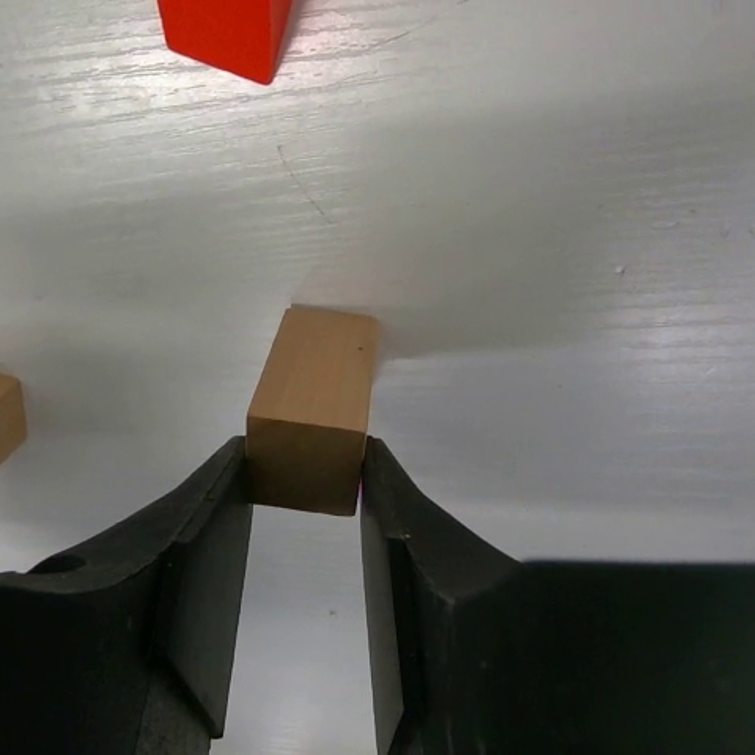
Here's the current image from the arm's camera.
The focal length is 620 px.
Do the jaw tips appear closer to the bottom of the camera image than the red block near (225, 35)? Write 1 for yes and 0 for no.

1

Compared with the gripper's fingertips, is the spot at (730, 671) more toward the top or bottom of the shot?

bottom

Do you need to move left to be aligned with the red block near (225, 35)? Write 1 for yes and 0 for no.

1

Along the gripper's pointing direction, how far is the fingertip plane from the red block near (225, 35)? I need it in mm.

56

